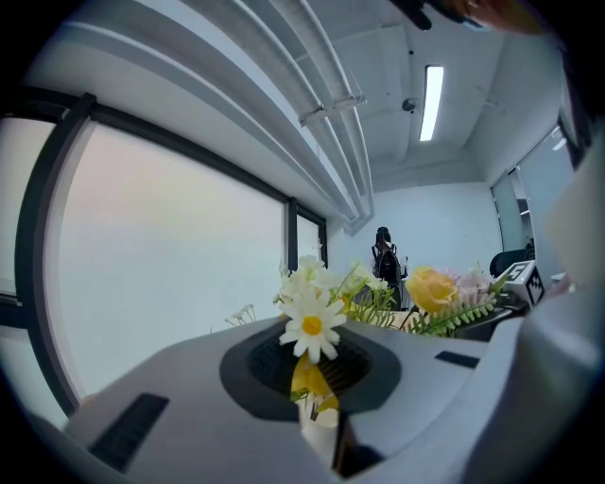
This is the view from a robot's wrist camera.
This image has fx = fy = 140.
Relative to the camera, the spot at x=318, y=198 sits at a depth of 1.50 meters.
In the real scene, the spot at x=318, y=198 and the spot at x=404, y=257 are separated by 2.02 meters, point to point.
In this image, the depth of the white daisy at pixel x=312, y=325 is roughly 0.09 meters.
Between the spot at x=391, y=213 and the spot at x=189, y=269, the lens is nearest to the spot at x=189, y=269.
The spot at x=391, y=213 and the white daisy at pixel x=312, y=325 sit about 3.10 meters from each other.
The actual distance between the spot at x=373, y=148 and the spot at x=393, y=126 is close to 0.64 meters.
